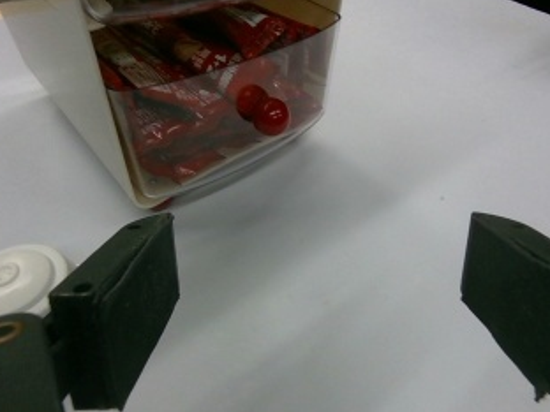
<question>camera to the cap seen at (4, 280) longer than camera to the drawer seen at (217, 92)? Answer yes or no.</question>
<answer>no</answer>
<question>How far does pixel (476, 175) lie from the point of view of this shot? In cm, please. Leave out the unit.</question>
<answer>24.0</answer>
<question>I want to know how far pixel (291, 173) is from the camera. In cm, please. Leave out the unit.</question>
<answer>23.3</answer>
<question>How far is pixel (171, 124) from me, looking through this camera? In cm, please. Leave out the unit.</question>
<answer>16.0</answer>
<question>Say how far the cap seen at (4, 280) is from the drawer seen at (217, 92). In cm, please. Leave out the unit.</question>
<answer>10.7</answer>
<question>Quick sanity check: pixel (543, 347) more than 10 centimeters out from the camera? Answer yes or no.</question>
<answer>no</answer>
